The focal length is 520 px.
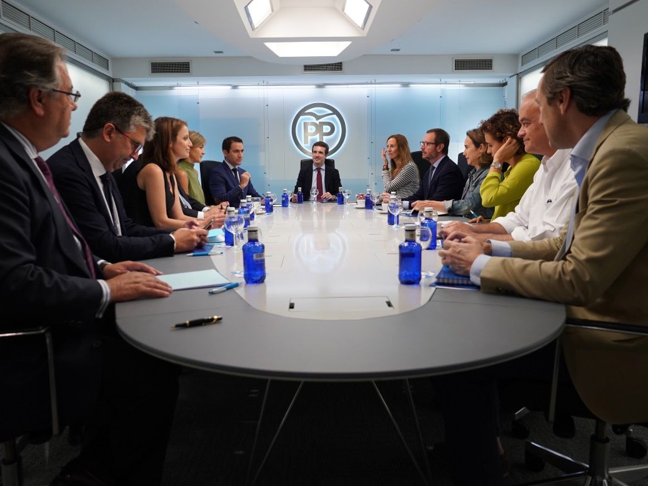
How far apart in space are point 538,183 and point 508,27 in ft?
18.6

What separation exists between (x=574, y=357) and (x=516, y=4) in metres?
5.96

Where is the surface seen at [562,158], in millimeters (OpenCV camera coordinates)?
(1029, -366, 2230)

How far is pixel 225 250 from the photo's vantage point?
2.37 metres

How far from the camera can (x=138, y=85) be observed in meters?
9.36

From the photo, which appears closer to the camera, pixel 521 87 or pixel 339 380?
pixel 339 380

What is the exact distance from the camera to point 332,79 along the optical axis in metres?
9.18

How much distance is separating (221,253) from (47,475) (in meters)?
1.08

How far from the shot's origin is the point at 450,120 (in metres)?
9.59

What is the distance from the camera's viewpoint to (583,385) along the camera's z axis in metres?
1.38

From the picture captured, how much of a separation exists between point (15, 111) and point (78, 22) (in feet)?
20.2

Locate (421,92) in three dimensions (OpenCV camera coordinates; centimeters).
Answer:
(180, -279, 954)

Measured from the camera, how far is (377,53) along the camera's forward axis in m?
8.70

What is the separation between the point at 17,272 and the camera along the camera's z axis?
1267 mm

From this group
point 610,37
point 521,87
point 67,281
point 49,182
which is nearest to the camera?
point 67,281

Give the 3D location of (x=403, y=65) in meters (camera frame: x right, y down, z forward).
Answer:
(1.36, -3.05, 8.86)

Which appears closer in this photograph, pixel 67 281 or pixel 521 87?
pixel 67 281

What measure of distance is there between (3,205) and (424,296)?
1.14 metres

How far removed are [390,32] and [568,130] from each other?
179 inches

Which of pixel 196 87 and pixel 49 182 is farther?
pixel 196 87

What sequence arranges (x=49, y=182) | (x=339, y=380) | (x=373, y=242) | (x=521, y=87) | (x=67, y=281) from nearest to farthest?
(x=339, y=380) → (x=67, y=281) → (x=49, y=182) → (x=373, y=242) → (x=521, y=87)

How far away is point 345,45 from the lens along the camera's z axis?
6250 mm

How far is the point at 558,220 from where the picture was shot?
83.4 inches
